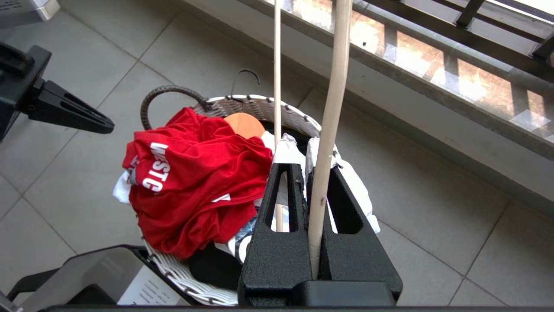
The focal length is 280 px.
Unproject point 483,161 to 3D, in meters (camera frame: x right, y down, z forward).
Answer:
(0.472, 0.013, 0.642)

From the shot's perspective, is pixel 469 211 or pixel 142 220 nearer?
pixel 142 220

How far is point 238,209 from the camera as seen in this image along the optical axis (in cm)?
42.9

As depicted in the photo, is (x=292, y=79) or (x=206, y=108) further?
(x=292, y=79)

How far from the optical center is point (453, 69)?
52.0 cm

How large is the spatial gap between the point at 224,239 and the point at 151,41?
2.895 ft

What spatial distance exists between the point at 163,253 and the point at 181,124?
220 millimetres

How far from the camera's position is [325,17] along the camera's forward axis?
1.959 ft

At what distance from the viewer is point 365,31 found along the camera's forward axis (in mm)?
571

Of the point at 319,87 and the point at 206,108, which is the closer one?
the point at 206,108

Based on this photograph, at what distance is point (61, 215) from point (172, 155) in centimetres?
76.2

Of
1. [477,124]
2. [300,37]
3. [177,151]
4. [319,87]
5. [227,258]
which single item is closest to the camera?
[177,151]

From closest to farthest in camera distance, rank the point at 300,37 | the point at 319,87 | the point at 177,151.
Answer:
the point at 177,151
the point at 300,37
the point at 319,87

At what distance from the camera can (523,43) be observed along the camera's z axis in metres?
0.46

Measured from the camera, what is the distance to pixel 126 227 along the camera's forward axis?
836 mm

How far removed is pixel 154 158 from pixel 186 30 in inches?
29.91

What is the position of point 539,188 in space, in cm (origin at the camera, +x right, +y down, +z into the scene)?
(55.8, 7.0, 59.5)

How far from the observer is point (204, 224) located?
411mm

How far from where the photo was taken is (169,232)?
0.42 m

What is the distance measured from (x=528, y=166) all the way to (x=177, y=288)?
72.2 centimetres

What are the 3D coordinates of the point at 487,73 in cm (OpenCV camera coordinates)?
(37.9, -14.8, 50.7)

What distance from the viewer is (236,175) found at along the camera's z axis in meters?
0.42

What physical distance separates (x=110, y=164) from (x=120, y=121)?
0.15 meters
